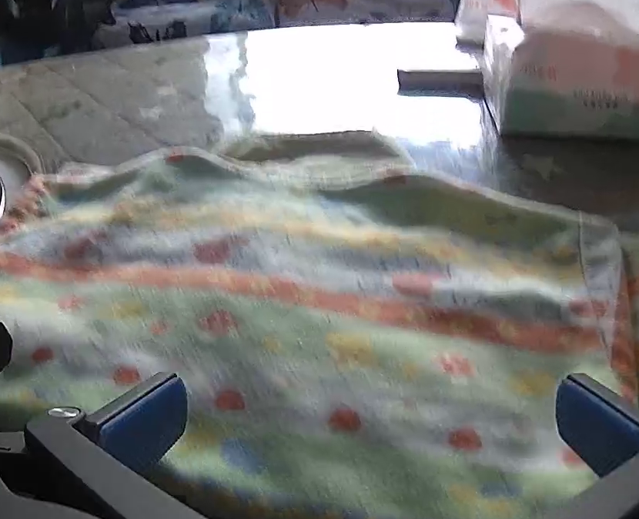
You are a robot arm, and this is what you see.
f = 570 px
What's the camera-distance offset of the spot at column 266, row 82 beyond the tissue pack @ column 583, row 85?

0.12 m

the spot at column 85, row 491 vs the spot at column 247, row 483, which is further away

the spot at column 247, row 483

How far back from the lens is the spot at column 437, row 477?

0.15 m

So is the spot at column 245, row 461 further from the camera than 0.37 m, would you say? (Y/N)

N

Is the spot at column 465, row 513 or the spot at column 300, row 356 the nearer one?

the spot at column 465, row 513

Using depth, how far is the tissue pack @ column 583, row 85 from the spot at column 266, row 82?

0.24 m

